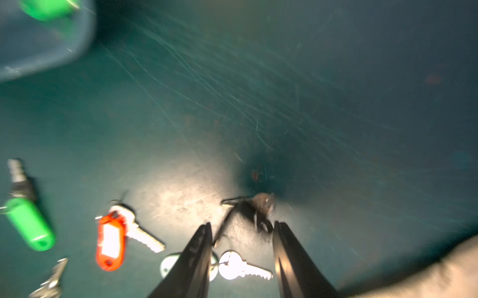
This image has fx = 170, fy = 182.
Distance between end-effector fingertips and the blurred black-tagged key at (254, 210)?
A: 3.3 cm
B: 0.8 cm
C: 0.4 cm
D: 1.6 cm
A
